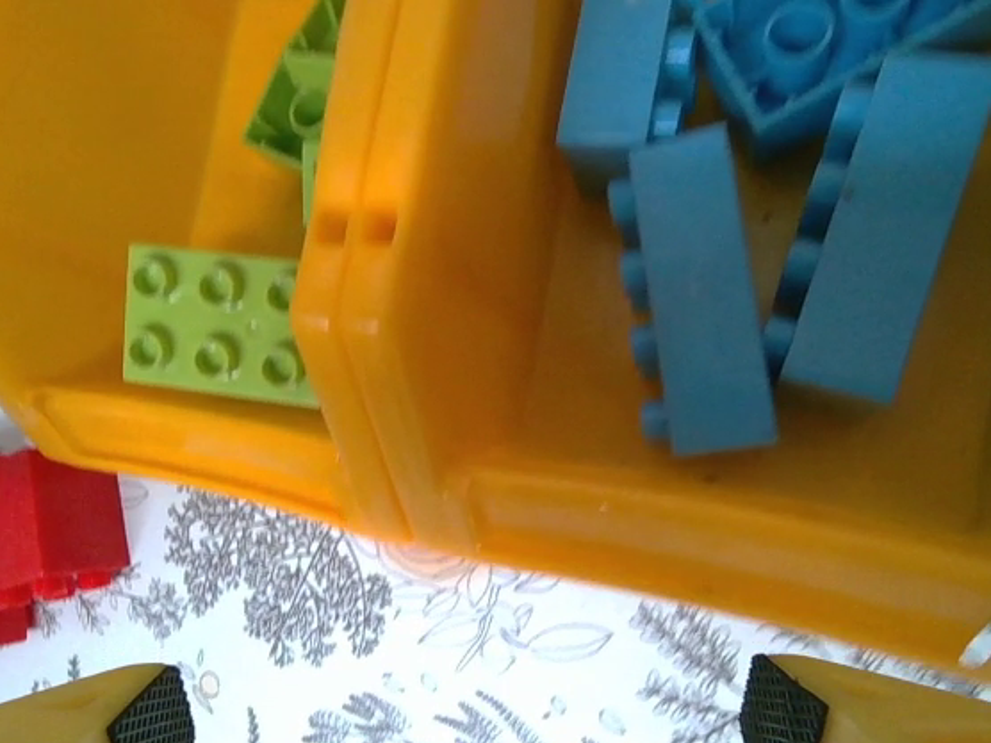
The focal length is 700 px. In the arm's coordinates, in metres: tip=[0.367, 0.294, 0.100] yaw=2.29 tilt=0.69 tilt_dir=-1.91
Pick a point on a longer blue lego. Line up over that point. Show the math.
Longer blue lego: at (906, 134)
Where the gripper would land: (592, 620)
Gap right in the picture ≈ 0.069 m
Gap up in the picture ≈ 0.091 m
Picture right, in the arm's axes = (cos(yaw), sin(yaw)) = (cos(2.29), sin(2.29)) = (-0.659, 0.752)
Picture up, in the arm's axes = (-sin(yaw), cos(yaw)) = (-0.752, -0.659)
Move = gap right * picture right + gap up * picture up = 0.069 * (-0.659, 0.752) + 0.091 * (-0.752, -0.659) = (-0.114, -0.008) m
Target = tip + move = (0.367, 0.294) + (-0.114, -0.008) = (0.253, 0.286) m
Distance to move = sqrt((-0.114)^2 + (-0.008)^2) = 0.114 m
Lined up to begin with (within 0.02 m)? 0.114 >= 0.02, so no
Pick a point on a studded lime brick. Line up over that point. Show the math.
Studded lime brick: at (209, 312)
Where the gripper would land: (592, 620)
Gap right in the picture ≈ -0.071 m
Gap up in the picture ≈ 0.070 m
Picture right, in the arm's axes = (cos(yaw), sin(yaw)) = (cos(2.29), sin(2.29)) = (-0.659, 0.752)
Picture up, in the arm's axes = (-sin(yaw), cos(yaw)) = (-0.752, -0.659)
Move = gap right * picture right + gap up * picture up = -0.071 * (-0.659, 0.752) + 0.070 * (-0.752, -0.659) = (-0.006, -0.100) m
Target = tip + move = (0.367, 0.294) + (-0.006, -0.100) = (0.361, 0.194) m
Distance to move = sqrt((-0.006)^2 + (-0.100)^2) = 0.100 m
Lined up to begin with (within 0.02 m)? 0.100 >= 0.02, so no
